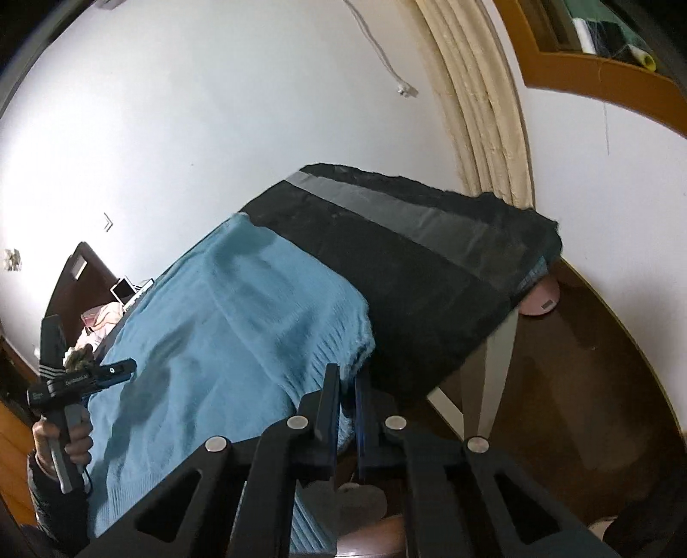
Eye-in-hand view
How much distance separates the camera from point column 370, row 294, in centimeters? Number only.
20.6

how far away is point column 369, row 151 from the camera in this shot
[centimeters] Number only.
94.4

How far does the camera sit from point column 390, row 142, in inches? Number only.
36.3

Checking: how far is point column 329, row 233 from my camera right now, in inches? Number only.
11.9

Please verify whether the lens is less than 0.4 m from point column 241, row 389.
yes

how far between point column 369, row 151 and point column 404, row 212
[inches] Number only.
33.4

